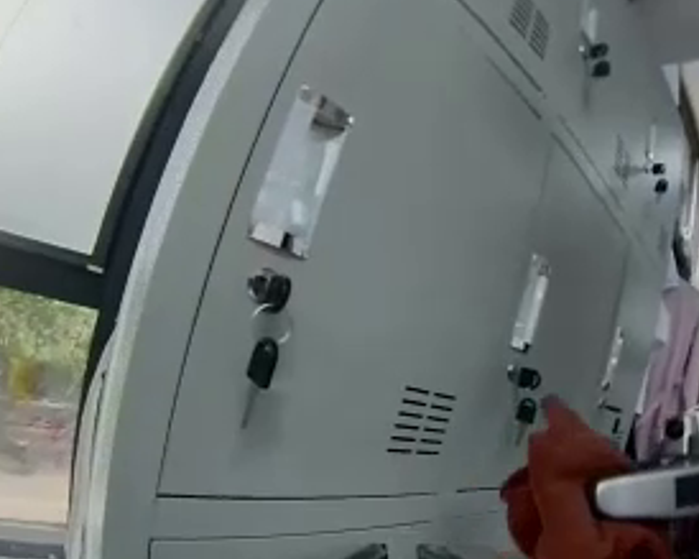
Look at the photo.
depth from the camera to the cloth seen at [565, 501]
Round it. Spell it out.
Seventeen centimetres.

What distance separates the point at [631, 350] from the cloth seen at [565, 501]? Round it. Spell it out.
Sixty centimetres.

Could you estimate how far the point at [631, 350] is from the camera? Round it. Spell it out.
Sixty-one centimetres.

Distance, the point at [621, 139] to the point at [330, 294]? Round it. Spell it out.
Fifty-seven centimetres.

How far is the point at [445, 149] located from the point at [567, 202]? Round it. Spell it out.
Twenty-two centimetres.

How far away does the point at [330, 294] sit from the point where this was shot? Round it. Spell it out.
Twenty-six centimetres.

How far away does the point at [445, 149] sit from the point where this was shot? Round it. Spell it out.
Thirty-two centimetres.

